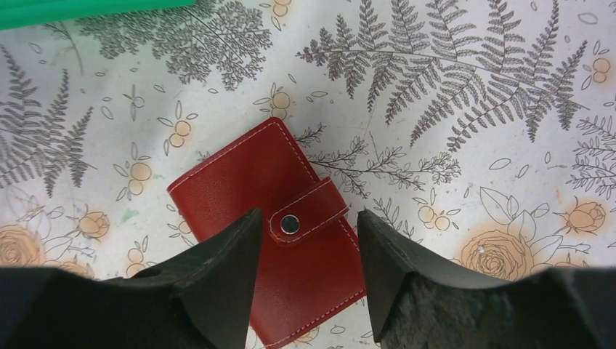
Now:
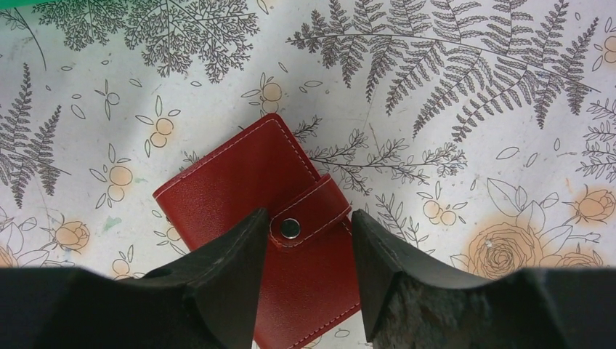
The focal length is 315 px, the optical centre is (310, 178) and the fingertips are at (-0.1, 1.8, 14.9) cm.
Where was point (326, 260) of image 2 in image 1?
[324, 256]
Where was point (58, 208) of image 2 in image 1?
[83, 199]
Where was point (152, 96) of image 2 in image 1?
[173, 101]
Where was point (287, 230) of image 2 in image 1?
[287, 226]
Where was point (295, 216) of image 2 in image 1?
[295, 213]
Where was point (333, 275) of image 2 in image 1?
[329, 270]
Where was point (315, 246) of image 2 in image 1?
[313, 242]
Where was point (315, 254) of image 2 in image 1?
[314, 249]
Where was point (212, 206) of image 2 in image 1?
[218, 201]
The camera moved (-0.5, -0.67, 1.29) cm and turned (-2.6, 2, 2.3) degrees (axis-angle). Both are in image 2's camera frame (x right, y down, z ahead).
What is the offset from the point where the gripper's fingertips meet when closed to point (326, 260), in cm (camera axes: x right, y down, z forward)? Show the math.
Same point in image 1: (324, 256)
Lens distortion: small
Corrected for the turn = (324, 256) rotated by (2.6, -2, -2.3) degrees = (316, 241)
Disparity in y = 241 - 260 = -19 px
Pixels from centre = 241 - 178 = 63 px
Depth = (focal length × move down - pixels from centre × move ahead) / disparity = (315 × (-0.67) - 63 × 1.29) / (-19) = (-211.05 - 81.27) / (-19) = -292.32 / (-19) = 15.4 cm
Right of the camera = (x - centre x) × depth / focal length = (326 - 310) × 15.4 / 315 = 0.8 cm
Down from the camera = (y - centre y) × depth / focal length = (260 - 178) × 15.4 / 315 = 4.0 cm
Offset = (right, down, depth) - fingertips = (0.8, 4.0, 15.4) - (-0.1, 1.8, 14.9) = (0.9, 2.2, 0.5) cm
If I closed now, would that point be between the fingertips? maybe
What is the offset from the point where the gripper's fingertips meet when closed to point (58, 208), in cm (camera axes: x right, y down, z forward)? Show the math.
Same point in image 1: (83, 199)
Lens distortion: small
Corrected for the turn = (83, 199) rotated by (2.6, -2, -2.3) degrees = (67, 195)
Disparity in y = 195 - 208 = -13 px
Pixels from centre = 195 - 178 = 17 px
Depth = (focal length × move down - pixels from centre × move ahead) / disparity = (315 × (-0.67) - 17 × 1.29) / (-13) = (-211.05 - 21.93) / (-13) = -232.98 / (-13) = 17.9 cm
Right of the camera ≈ -14.6 cm
Down from the camera ≈ 1.7 cm
Offset = (right, down, depth) - fingertips = (-14.6, 1.7, 17.9) - (-0.1, 1.8, 14.9) = (-14.5, -0.1, 3.0) cm
If I closed now, would that point be between the fingertips? no
